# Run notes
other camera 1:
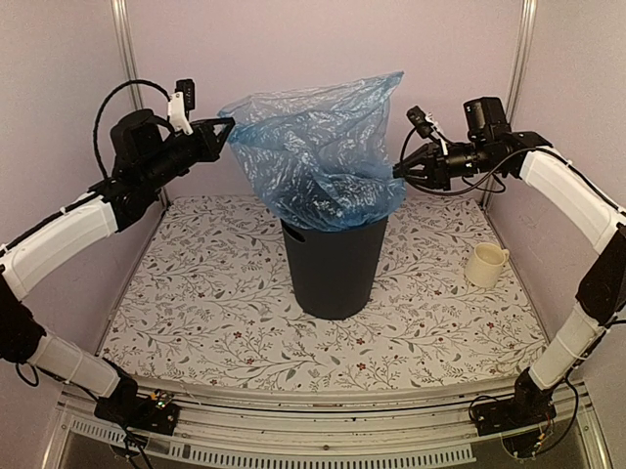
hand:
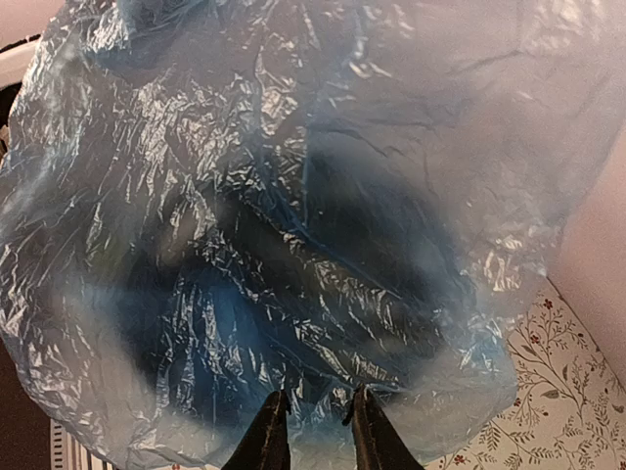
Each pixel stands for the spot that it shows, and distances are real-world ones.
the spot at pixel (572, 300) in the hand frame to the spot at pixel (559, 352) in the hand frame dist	0.10 m
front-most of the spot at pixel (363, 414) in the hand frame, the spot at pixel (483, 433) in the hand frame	the spot at pixel (363, 414) in the hand frame
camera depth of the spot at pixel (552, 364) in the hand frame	0.38 m
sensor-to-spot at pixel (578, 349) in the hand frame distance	0.39 m
